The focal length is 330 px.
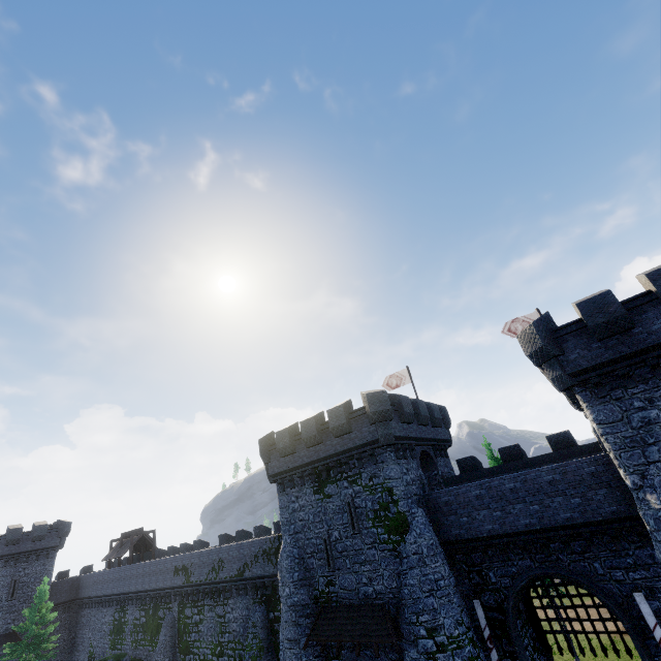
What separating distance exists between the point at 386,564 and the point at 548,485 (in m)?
9.40

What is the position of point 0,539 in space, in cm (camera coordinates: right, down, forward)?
(-3984, 2525, 3991)

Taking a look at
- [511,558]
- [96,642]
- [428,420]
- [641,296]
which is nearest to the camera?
[641,296]

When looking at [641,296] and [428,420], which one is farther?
[428,420]

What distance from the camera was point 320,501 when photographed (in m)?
21.6

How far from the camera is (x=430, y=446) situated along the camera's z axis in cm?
2448

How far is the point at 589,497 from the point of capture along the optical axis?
15648mm

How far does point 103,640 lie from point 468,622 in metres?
45.6

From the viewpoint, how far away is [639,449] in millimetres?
13039

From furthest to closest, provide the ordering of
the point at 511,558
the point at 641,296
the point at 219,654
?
1. the point at 219,654
2. the point at 511,558
3. the point at 641,296

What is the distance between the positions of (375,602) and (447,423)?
13891 mm

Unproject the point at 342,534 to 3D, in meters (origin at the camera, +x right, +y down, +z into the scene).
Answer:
(0.72, 12.34, 20.00)

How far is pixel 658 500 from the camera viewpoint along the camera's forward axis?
39.8 feet

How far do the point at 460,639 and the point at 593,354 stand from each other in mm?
14184

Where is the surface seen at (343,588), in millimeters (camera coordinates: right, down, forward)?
(745, 14863, 19062)

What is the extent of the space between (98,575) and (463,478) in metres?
48.6

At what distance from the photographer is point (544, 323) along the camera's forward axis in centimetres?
1574

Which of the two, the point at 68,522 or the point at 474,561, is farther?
the point at 68,522

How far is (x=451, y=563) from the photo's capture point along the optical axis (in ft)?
61.5

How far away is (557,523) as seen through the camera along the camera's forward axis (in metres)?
16.1

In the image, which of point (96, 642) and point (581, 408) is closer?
point (581, 408)

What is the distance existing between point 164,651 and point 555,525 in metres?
35.8

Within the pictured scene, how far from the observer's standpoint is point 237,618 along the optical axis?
27.2 metres
